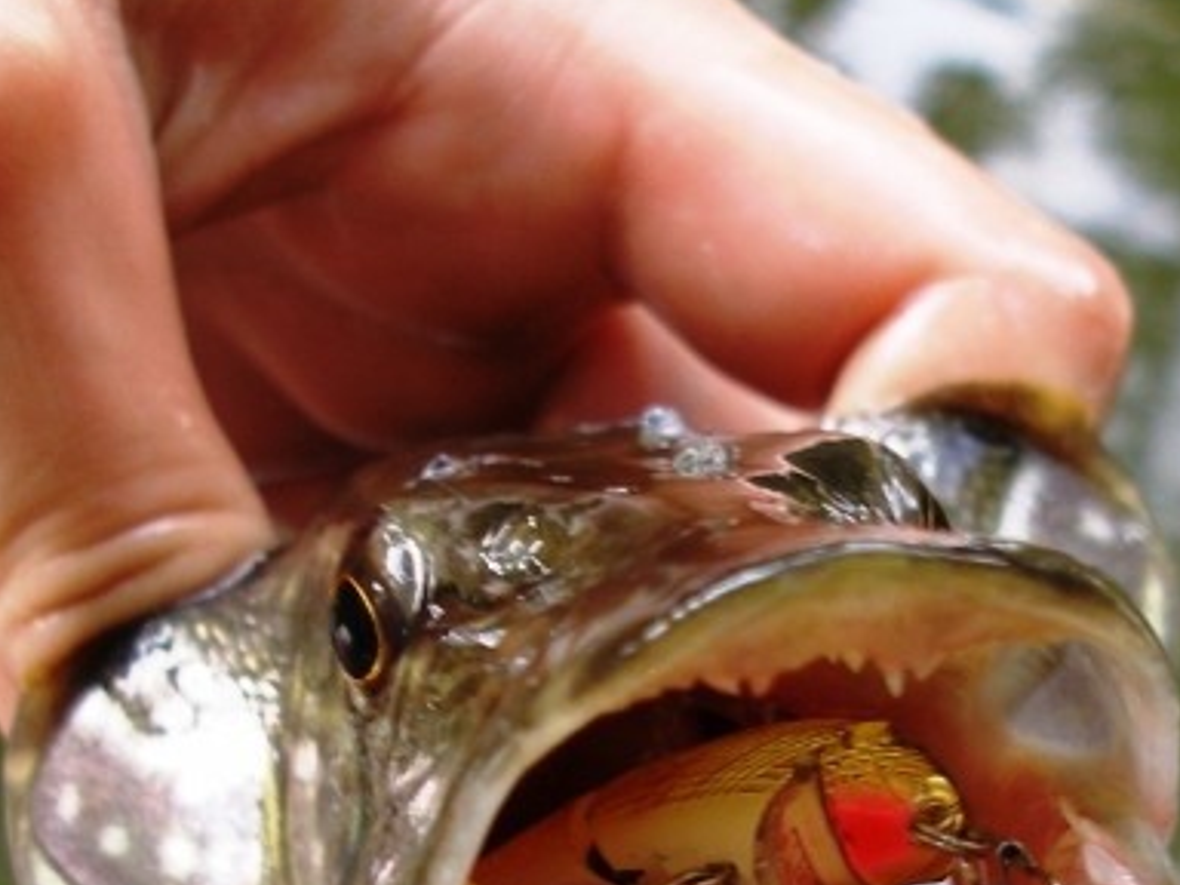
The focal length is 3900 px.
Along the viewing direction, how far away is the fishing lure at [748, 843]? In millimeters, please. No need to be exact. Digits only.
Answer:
279
